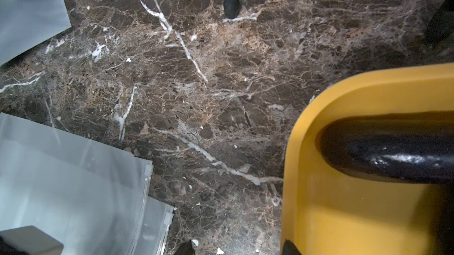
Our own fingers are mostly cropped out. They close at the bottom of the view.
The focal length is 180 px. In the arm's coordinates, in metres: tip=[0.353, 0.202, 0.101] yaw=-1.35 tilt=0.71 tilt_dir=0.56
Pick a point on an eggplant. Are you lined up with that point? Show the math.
Eggplant: at (409, 153)
Spot straight below the gripper: (257, 221)
Offset right in the picture: about 0.104 m
Offset up in the picture: about 0.052 m
Picture right, in the arm's axes = (cos(yaw), sin(yaw)) = (cos(-1.35), sin(-1.35)) = (0.219, -0.976)
Picture up, in the arm's axes = (-sin(yaw), cos(yaw)) = (0.976, 0.219)
Move = offset right * picture right + offset up * picture up = 0.104 * (0.219, -0.976) + 0.052 * (0.976, 0.219) = (0.074, -0.090) m
New position = tip + move = (0.353, 0.202) + (0.074, -0.090) = (0.427, 0.112) m
Length of the move = sqrt(0.074^2 + (-0.090)^2) = 0.117 m
Lined up (within 0.02 m)? 0.117 >= 0.02, so no
